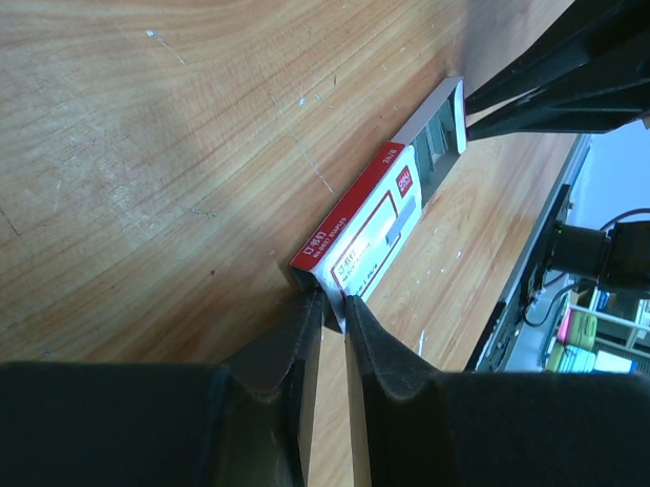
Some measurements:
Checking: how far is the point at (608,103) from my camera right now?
about 18.8 cm

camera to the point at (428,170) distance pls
about 19.1 cm

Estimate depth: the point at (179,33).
about 9.1 cm

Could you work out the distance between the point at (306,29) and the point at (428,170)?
about 9.4 cm

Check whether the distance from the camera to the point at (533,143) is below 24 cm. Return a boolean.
false

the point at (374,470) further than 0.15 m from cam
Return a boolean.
false

